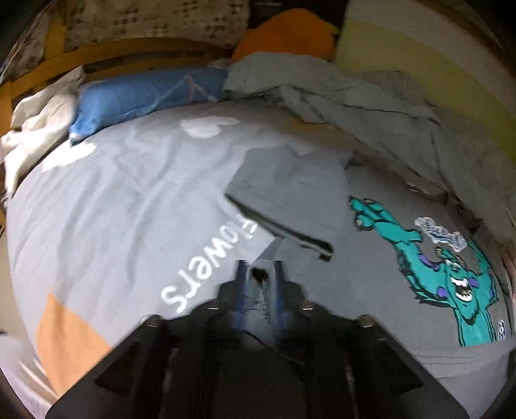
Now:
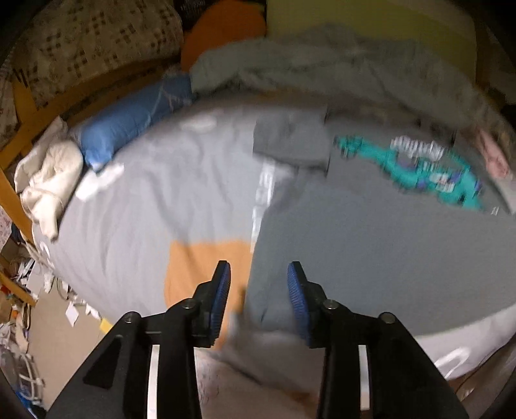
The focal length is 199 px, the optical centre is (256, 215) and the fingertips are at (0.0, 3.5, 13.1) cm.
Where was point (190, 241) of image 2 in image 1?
[67, 302]
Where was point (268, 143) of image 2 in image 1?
[252, 184]
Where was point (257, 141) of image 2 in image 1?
[238, 176]
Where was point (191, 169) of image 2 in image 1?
[132, 192]
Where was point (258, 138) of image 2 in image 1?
[243, 171]
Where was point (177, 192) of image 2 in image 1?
[94, 219]
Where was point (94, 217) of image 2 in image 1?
[35, 195]
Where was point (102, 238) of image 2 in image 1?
[28, 224]
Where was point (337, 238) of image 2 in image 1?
out of view
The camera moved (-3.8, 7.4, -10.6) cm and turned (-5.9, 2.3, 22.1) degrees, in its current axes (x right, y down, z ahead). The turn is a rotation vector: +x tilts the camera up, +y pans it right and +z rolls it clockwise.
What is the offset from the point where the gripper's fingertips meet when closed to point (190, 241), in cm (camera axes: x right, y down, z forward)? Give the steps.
Match in image 1: (67, 302)
Lens distortion: too large to triangulate
Estimated depth: about 18.9 cm
Right of the camera: about -6.6 cm
Down from the camera: about 2.7 cm
Offset = (right, down, depth) - fingertips = (-6.6, 2.7, 18.9) - (0.0, 3.5, 13.1) = (-6.6, -0.8, 5.8) cm
If I closed now, would that point be between the fingertips? no
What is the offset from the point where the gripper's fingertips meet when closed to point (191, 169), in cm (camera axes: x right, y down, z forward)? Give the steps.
Match in image 1: (132, 192)
Lens distortion: too large to triangulate
Estimated depth: about 26.7 cm
Right of the camera: about -9.3 cm
Down from the camera: about -6.5 cm
Offset = (right, down, depth) - fingertips = (-9.3, -6.5, 26.7) - (0.0, 3.5, 13.1) = (-9.3, -10.0, 13.6) cm
If I closed now, would that point be between the fingertips? no
